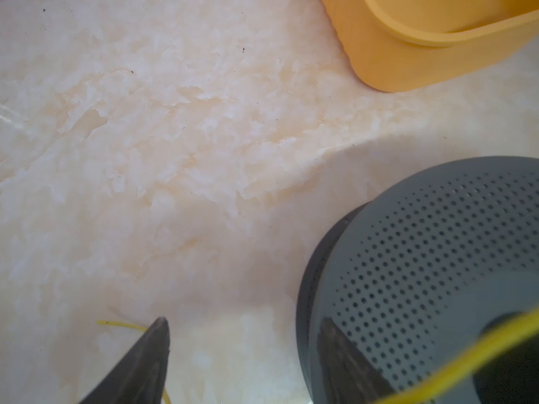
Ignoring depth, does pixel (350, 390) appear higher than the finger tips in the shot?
No.
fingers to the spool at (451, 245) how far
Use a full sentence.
Measured at the fingertips, my distance to the spool at (451, 245) is 11.2 cm.
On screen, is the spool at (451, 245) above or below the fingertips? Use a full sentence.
The spool at (451, 245) appears above the fingertips in the image.
